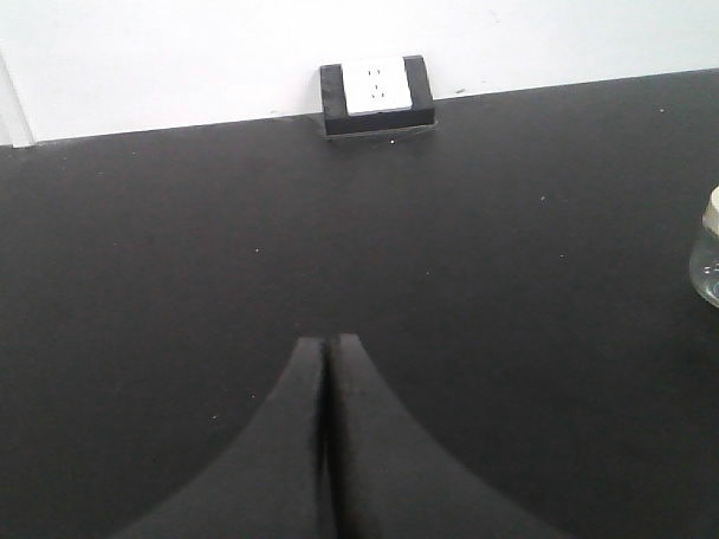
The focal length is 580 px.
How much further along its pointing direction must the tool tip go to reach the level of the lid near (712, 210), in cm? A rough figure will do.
28
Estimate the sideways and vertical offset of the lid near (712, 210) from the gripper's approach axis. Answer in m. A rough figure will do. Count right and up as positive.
0.28, -0.07
